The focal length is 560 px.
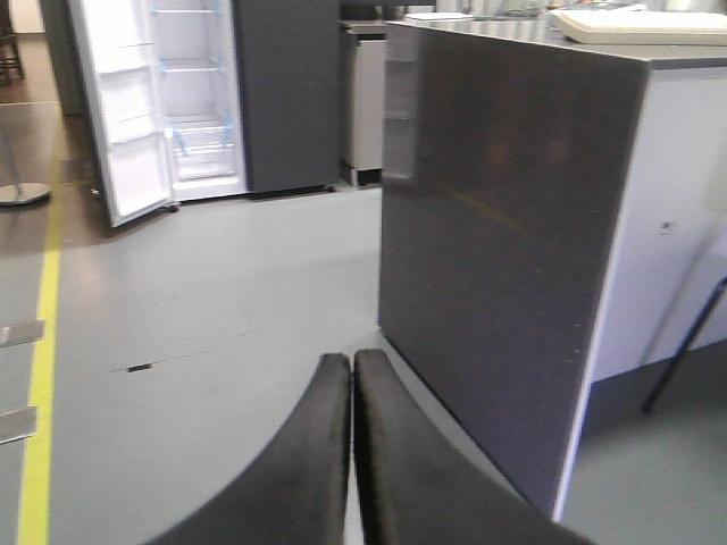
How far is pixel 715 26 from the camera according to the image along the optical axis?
0.922m

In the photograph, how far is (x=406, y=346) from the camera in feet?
5.286

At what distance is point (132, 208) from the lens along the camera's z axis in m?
2.397

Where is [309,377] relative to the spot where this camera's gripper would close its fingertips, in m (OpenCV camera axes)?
(-0.111, 0.327, 1.417)

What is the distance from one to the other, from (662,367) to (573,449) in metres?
0.742

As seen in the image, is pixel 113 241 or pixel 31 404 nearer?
pixel 31 404

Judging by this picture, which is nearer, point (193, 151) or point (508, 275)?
point (508, 275)

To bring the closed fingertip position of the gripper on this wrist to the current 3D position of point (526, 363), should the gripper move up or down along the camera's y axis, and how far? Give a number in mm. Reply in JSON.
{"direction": "down", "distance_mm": 204}

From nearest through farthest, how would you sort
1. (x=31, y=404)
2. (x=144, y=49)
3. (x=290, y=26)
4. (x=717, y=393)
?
(x=31, y=404) → (x=717, y=393) → (x=144, y=49) → (x=290, y=26)

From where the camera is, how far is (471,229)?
1.201 m

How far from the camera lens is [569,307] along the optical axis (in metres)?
0.997

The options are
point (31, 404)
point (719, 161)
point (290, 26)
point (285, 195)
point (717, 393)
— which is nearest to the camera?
point (719, 161)

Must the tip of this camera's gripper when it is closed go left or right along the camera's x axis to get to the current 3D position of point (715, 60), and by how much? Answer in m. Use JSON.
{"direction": "right", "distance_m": 0.517}

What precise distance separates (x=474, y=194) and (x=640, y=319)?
0.551 meters

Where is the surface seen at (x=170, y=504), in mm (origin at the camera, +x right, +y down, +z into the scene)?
(-370, 533, 1171)

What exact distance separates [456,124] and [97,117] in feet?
5.066

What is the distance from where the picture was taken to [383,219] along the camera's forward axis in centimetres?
157.8

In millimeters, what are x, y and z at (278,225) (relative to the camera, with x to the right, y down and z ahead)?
(-315, -97, 2486)

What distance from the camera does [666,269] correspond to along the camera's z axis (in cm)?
122.5

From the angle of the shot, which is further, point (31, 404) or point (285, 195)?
point (285, 195)

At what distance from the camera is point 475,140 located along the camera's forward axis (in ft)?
3.707

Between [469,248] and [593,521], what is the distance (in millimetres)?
623

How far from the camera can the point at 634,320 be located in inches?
53.25

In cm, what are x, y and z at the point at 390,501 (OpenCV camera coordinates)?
(0.5, 3.0, 6.7)

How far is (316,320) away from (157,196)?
3.807 feet

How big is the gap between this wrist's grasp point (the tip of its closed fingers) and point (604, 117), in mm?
846

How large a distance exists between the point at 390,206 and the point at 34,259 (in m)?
1.481
